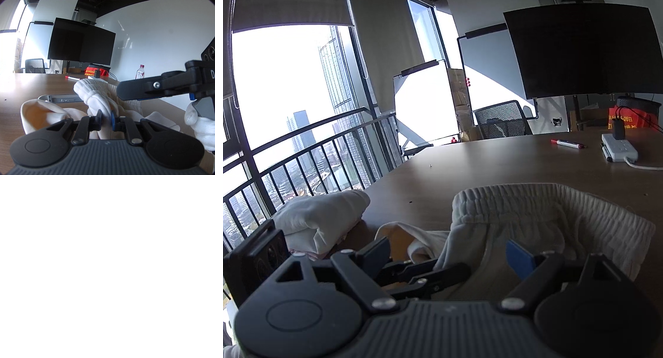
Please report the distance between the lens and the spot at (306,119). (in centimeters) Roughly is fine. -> 179 centimeters.
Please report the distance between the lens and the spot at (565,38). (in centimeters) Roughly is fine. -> 132 centimeters.
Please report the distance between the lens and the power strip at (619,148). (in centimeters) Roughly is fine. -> 50 centimeters.
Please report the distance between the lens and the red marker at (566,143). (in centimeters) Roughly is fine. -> 71 centimeters.
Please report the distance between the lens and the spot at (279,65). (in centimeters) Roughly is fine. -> 146 centimeters.
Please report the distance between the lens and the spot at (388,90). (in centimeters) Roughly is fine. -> 253 centimeters.
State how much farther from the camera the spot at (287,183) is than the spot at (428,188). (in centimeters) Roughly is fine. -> 89 centimeters.
